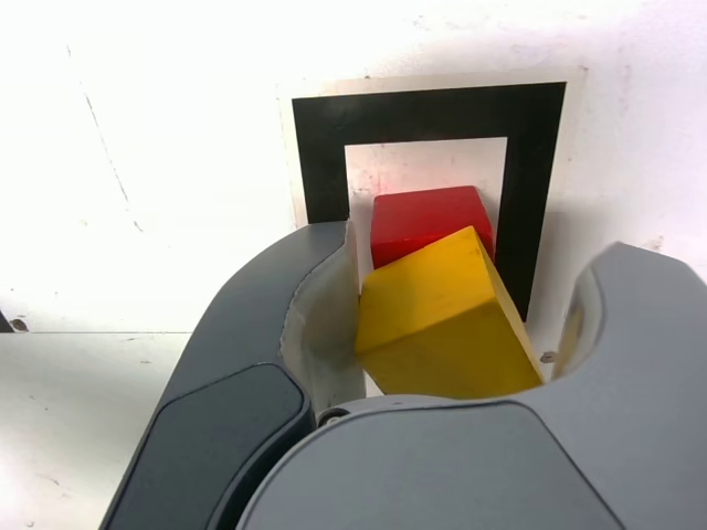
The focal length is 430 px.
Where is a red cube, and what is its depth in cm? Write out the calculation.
Location: (411, 220)
Opposite edges: (371, 230), (488, 221)
Span in pixels = sqrt((488 - 371)^2 + (230 - 221)^2) = 117 px
True span ≈ 3.9 cm
Distance = focal length * true span / span in pixels = 430 * 3.9 / 117 = 14.3 cm
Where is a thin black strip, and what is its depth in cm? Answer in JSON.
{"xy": [521, 113], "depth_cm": 15.5}
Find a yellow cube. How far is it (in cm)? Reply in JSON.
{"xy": [443, 334], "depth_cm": 11.3}
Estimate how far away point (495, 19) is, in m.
0.14
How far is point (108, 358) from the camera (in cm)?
23.6
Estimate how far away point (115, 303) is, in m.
0.21
